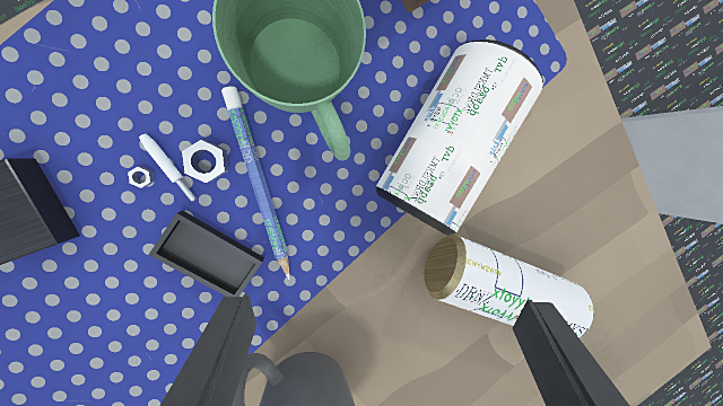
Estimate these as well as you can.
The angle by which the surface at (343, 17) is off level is 86°.
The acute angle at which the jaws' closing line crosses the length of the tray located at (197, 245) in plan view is 34°.
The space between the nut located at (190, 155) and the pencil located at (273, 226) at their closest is 1.0 cm.
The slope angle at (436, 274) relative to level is 90°.
